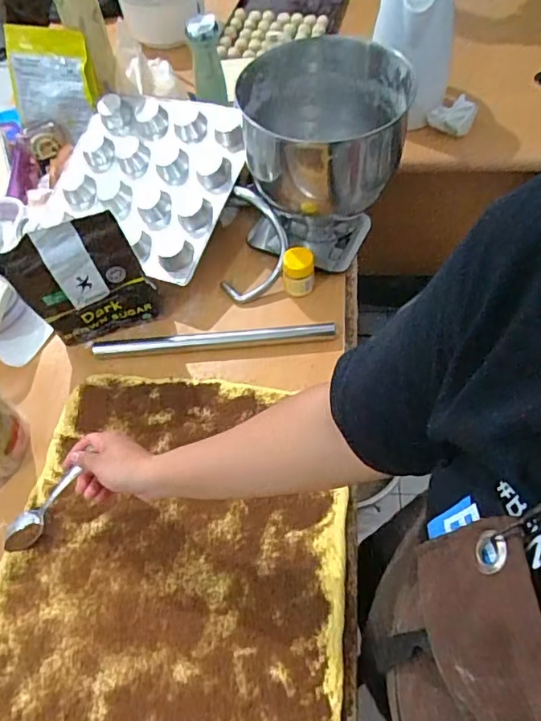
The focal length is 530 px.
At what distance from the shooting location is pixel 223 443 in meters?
0.507

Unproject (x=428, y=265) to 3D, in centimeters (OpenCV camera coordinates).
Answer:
(41.9, -24.9, 143.8)

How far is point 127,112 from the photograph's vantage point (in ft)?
2.872

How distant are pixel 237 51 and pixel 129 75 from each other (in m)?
0.303

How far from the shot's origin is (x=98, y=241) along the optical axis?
0.653m

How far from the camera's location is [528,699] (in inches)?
8.24

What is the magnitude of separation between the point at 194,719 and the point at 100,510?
25.3cm

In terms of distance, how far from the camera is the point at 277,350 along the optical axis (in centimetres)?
75.7

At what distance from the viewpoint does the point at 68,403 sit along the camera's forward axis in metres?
0.723

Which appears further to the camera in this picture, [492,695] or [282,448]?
[282,448]

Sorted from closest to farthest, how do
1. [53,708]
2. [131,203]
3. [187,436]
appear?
[53,708] < [187,436] < [131,203]

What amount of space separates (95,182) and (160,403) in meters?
0.399

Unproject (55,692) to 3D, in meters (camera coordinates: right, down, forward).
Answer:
(-0.227, 0.350, 0.539)

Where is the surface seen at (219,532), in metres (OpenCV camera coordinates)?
(-0.061, 0.203, 0.614)

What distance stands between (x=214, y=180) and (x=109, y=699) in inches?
26.89

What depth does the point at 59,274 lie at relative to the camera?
2.172 feet

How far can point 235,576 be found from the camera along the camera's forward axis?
58.8 centimetres

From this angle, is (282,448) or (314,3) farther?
(314,3)

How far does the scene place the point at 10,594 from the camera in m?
0.593

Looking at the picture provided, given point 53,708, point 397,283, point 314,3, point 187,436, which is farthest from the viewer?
point 397,283

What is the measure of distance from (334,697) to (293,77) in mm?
789

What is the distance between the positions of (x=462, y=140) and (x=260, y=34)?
0.500 m

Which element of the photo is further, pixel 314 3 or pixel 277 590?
pixel 314 3
